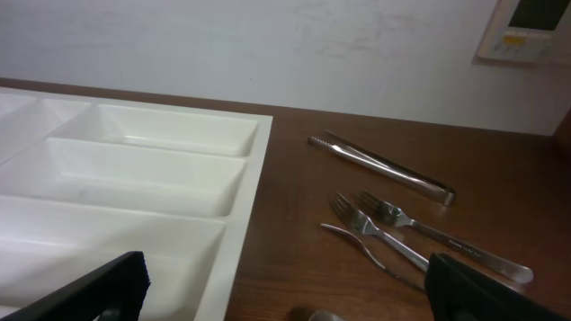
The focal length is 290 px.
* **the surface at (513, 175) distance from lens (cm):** 46.6
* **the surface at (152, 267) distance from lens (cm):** 26.3
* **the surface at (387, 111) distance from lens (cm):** 61.2
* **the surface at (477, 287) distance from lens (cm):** 7.0
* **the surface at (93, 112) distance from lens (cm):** 41.3
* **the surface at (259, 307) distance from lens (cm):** 24.4
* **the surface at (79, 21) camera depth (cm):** 54.0
